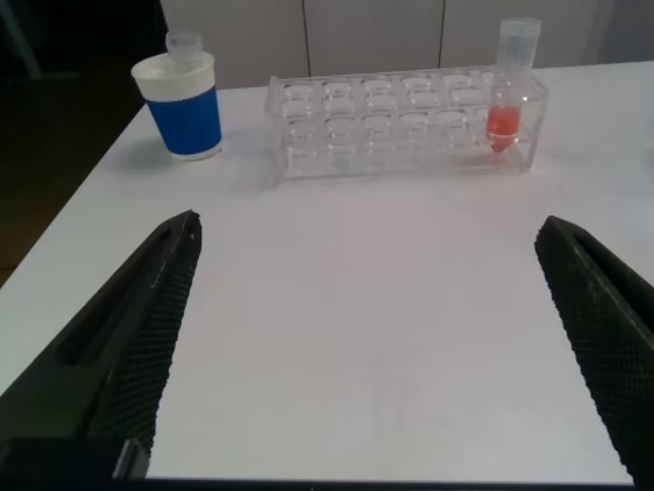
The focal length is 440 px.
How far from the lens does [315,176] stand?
0.410 m

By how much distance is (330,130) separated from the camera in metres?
0.384

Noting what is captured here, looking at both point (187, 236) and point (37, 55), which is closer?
point (187, 236)

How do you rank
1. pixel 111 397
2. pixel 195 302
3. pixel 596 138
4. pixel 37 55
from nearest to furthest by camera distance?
pixel 111 397 < pixel 195 302 < pixel 596 138 < pixel 37 55

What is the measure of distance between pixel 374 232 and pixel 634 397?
0.276 meters

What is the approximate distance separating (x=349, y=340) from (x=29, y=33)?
12.199 ft

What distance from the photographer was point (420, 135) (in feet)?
1.280

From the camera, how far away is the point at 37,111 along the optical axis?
8.490 feet

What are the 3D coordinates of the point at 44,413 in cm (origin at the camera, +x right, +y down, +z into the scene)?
(-4.2, 2.5, 6.4)

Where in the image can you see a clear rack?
[402, 122]

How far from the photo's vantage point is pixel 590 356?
3.76 inches

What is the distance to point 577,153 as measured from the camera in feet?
1.375

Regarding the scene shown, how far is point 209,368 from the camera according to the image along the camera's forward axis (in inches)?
10.61

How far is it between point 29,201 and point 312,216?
1.999 metres

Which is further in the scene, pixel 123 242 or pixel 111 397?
pixel 123 242

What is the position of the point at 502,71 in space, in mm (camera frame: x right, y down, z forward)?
(151, -150, 378)

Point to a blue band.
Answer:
(183, 105)

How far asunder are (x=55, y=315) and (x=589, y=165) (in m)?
0.462

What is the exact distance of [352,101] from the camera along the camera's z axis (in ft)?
1.253
